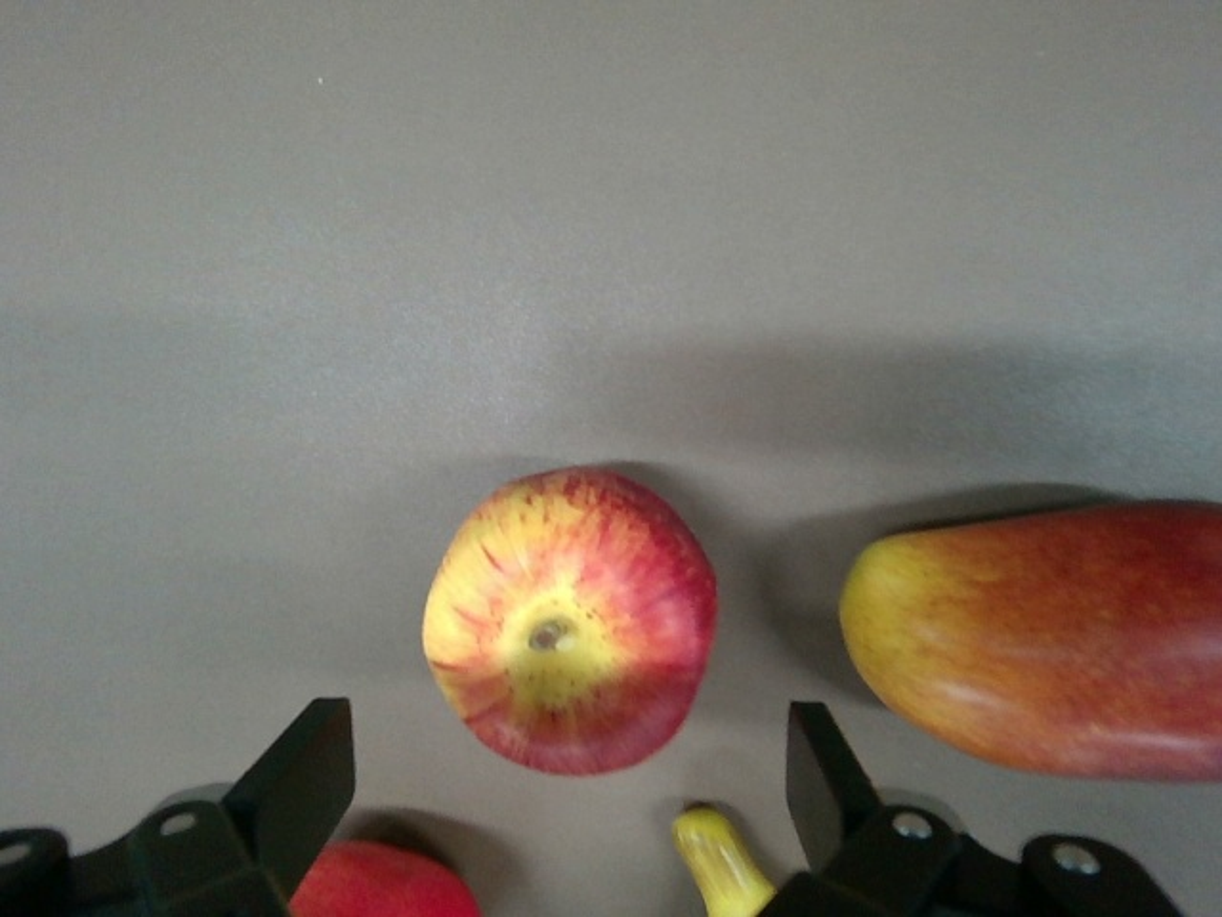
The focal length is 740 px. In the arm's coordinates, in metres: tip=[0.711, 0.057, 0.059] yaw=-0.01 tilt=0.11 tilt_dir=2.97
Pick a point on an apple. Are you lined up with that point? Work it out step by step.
Apple: at (568, 621)
Spot straight below the gripper: (571, 745)
Gap right in the picture: about -0.001 m
Gap up in the picture: about 0.028 m
Picture right, in the arm's axes = (cos(yaw), sin(yaw)) = (cos(-0.01), sin(-0.01)) = (1.000, -0.010)
Picture up, in the arm's axes = (-sin(yaw), cos(yaw)) = (0.010, 1.000)
Move = gap right * picture right + gap up * picture up = -0.001 * (1.000, -0.010) + 0.028 * (0.010, 1.000) = (-0.001, 0.028) m
New position = tip + move = (0.711, 0.057) + (-0.001, 0.028) = (0.710, 0.085) m
Distance to move = sqrt((-0.001)^2 + 0.028^2) = 0.028 m
Lined up (within 0.02 m)? 0.028 >= 0.02, so no
